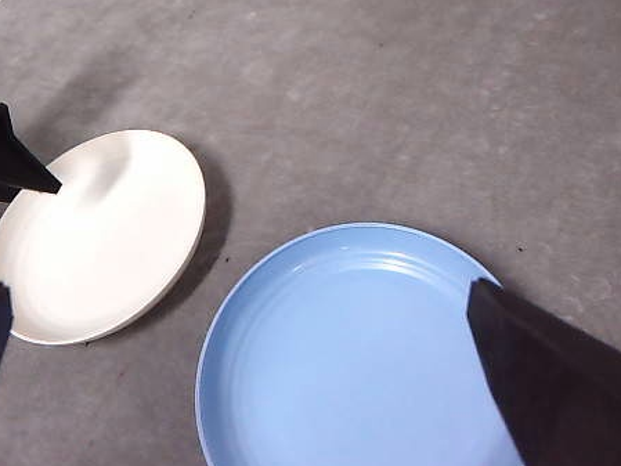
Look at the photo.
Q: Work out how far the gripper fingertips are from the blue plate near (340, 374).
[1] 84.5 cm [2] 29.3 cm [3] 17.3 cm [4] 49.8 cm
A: 2
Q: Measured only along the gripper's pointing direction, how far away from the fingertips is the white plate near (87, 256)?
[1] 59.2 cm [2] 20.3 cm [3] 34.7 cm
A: 3
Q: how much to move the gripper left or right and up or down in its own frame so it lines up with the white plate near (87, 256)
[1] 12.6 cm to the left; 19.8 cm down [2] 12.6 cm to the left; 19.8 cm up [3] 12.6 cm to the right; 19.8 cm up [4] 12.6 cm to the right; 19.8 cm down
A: 1
